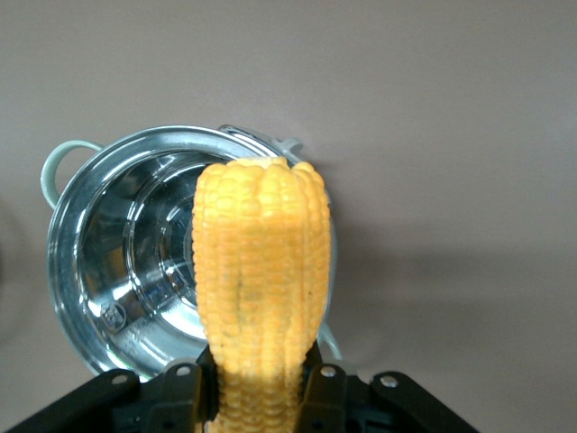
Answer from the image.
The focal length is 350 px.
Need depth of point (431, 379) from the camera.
40.2 cm
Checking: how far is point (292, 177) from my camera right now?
12.2 cm
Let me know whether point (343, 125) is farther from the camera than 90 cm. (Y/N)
N
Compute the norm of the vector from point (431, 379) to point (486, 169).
24.6 cm
